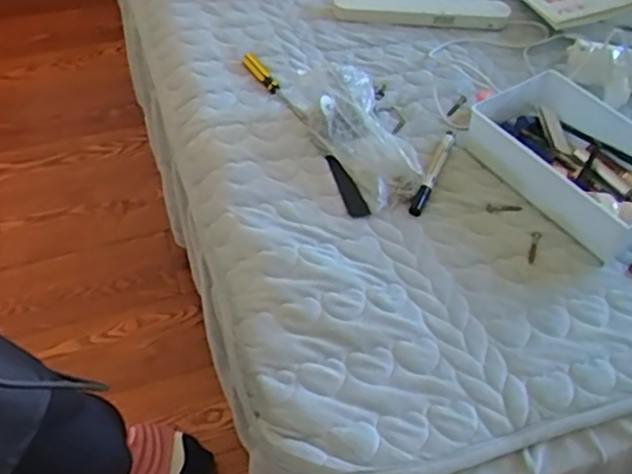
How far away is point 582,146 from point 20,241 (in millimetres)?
985

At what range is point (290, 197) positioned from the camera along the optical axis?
673 millimetres

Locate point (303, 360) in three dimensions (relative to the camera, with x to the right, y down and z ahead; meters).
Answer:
(-0.011, 0.109, 0.550)

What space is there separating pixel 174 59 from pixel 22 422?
53.4 centimetres

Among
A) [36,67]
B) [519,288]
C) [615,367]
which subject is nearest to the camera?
[615,367]

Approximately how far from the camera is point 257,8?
35.26 inches

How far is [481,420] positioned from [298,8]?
63.9 centimetres

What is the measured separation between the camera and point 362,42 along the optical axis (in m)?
0.868

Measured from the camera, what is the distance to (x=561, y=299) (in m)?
0.603

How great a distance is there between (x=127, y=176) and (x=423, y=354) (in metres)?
0.871

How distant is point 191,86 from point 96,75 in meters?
0.737

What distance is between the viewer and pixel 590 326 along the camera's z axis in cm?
58.6

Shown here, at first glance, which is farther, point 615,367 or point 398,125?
point 398,125

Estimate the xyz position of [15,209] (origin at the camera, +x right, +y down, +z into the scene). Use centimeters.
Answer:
(-55.8, -5.2, 118.9)

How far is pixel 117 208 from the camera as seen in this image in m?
1.227

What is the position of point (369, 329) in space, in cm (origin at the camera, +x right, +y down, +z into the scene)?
(4.9, 8.5, 56.8)

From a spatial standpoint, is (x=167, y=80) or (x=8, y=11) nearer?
(x=167, y=80)

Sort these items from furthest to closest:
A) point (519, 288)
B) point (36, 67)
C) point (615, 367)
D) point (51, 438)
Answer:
point (36, 67) > point (519, 288) > point (615, 367) > point (51, 438)

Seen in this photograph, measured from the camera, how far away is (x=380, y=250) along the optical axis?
634 mm

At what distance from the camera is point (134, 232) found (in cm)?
118.5

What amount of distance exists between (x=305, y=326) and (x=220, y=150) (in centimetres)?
25.4

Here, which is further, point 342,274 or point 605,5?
point 605,5

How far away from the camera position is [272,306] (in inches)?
23.20
